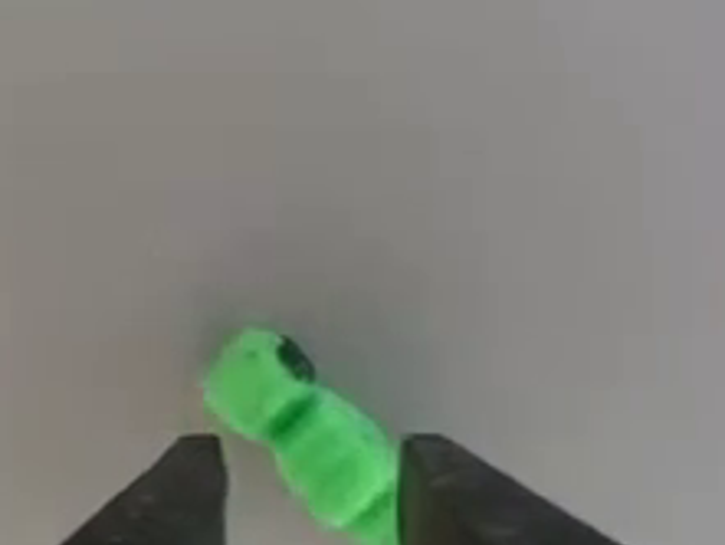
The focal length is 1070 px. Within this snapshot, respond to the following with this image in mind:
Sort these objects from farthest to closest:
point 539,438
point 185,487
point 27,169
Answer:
point 539,438 → point 27,169 → point 185,487

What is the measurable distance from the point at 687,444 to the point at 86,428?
0.08 meters

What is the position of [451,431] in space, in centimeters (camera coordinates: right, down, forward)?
(1.1, 2.1, 14.0)

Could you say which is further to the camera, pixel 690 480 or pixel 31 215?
pixel 690 480

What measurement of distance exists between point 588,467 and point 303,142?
5.8 cm

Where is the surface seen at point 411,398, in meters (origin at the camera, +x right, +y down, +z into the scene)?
(0.006, 0.016, 0.138)

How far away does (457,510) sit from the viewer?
0.09 metres

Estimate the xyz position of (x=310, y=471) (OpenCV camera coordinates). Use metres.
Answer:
(-0.007, 0.024, 0.127)

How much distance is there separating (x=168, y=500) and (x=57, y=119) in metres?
0.05

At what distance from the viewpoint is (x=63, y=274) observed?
0.12 m

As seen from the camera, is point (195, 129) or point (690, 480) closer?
point (195, 129)

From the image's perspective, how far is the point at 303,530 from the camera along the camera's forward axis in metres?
0.14

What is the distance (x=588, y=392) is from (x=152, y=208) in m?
0.06

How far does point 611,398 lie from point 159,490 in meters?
0.07

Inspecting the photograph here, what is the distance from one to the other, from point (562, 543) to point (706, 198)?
0.229 feet

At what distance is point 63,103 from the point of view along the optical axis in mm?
118

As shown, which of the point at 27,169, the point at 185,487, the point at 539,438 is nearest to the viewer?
the point at 185,487

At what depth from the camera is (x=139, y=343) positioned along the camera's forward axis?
12.7cm

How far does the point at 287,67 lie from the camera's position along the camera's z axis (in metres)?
0.12

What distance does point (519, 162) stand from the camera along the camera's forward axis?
133mm

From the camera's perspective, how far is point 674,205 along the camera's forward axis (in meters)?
0.14

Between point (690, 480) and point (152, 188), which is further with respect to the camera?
point (690, 480)

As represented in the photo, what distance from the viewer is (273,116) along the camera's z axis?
0.12 m
